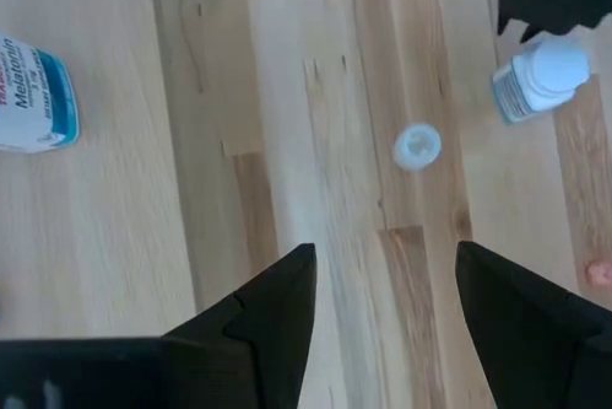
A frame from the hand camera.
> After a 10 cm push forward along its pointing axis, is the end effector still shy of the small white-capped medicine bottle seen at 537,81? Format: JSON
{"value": true}
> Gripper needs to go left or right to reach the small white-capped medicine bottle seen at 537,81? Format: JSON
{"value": "right"}
